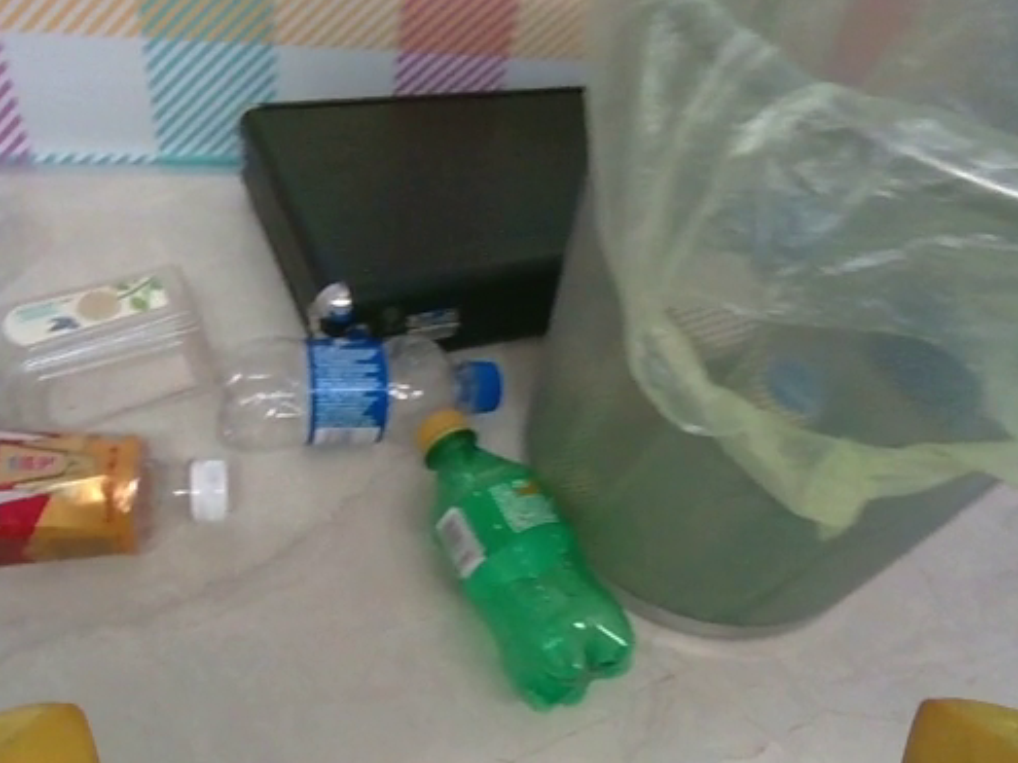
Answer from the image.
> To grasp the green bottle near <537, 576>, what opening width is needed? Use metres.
The estimated width of the green bottle near <537, 576> is 0.059 metres.
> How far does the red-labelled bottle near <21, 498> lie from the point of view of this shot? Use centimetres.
Measured from the camera, the red-labelled bottle near <21, 498> is 34.3 centimetres away.
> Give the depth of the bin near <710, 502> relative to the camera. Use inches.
Relative to the camera, the bin near <710, 502> sits at a depth of 13.1 inches.
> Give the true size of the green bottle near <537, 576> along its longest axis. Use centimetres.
The object referred to as the green bottle near <537, 576> is roughly 15.7 centimetres long.
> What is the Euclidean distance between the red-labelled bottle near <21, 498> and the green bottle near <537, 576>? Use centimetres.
A straight line from the red-labelled bottle near <21, 498> to the green bottle near <537, 576> would be 22.7 centimetres long.
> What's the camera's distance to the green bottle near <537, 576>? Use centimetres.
The camera is separated from the green bottle near <537, 576> by 37.1 centimetres.
